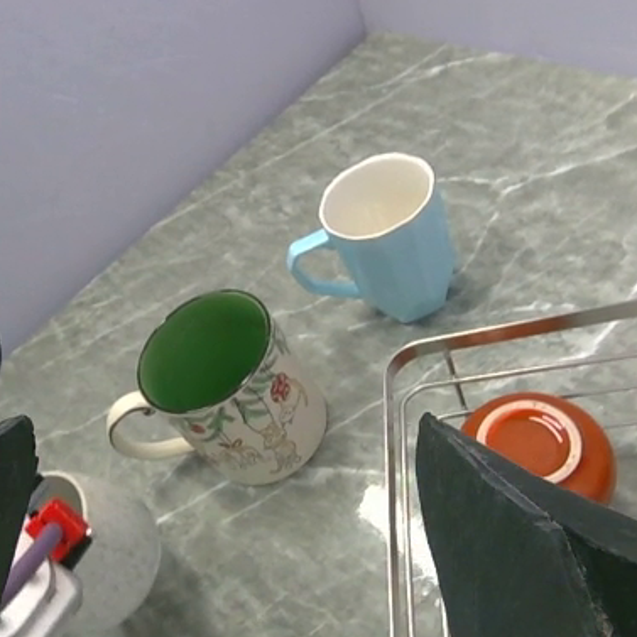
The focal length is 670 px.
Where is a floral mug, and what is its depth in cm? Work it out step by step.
Pixel: (218, 370)
Endpoints: (139, 362), (324, 407)
Size in the image = √((324 − 139)² + (407 − 362)²) = 190 px
True size ≈ 14.0 cm
Depth = focal length × true size ÷ size in the image = 670 × 14.0 ÷ 190 = 49.4 cm
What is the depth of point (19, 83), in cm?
63.4
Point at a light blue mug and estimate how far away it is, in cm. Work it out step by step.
Pixel: (384, 212)
Endpoints: (358, 298), (406, 156)
Size in the image = √((406 − 358)² + (298 − 156)²) = 150 px
True size ≈ 10.9 cm
Depth = focal length × true size ÷ size in the image = 670 × 10.9 ÷ 150 = 48.7 cm
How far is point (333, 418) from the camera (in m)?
0.51
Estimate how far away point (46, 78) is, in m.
0.65
